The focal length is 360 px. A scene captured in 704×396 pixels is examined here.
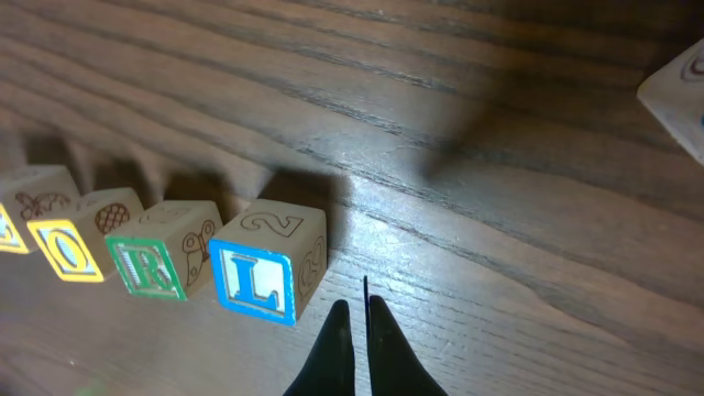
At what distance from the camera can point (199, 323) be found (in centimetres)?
19.0

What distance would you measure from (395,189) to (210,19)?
0.270 ft

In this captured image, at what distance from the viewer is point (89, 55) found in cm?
13.7

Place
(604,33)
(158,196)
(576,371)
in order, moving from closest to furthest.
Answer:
(604,33) → (576,371) → (158,196)

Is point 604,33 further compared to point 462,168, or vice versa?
point 462,168

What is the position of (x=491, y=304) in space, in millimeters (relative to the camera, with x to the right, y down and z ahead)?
(51, 39, 128)

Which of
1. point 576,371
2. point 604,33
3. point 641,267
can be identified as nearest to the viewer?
point 604,33

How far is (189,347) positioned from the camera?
20.3 centimetres

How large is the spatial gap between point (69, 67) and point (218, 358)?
0.158m

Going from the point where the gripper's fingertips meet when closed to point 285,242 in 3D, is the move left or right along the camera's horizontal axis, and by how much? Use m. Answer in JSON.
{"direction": "left", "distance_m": 0.020}

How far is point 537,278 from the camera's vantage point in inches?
4.64

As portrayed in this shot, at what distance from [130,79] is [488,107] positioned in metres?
0.130

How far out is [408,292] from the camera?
0.449ft

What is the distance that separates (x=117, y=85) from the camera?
13.8 centimetres

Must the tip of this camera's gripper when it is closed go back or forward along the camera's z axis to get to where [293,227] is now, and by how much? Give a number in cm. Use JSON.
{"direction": "forward", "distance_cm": 2.7}

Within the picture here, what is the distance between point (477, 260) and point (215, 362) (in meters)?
0.161

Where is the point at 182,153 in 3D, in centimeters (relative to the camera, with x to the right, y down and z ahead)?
(-6.7, -1.7, 14.3)

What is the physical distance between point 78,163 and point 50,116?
0.023m

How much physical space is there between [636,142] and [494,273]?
5.6 centimetres

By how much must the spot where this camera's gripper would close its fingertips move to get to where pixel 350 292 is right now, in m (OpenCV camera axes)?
(0.001, 0.004, 0.051)

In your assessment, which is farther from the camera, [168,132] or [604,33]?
[168,132]

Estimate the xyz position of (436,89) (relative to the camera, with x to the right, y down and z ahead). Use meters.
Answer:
(0.025, -0.031, 0.103)

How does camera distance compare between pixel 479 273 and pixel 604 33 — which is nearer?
pixel 604 33

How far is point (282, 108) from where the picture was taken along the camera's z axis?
12.1 cm

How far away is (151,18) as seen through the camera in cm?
12.2

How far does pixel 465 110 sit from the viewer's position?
103 mm

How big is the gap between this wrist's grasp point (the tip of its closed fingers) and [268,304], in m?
0.036
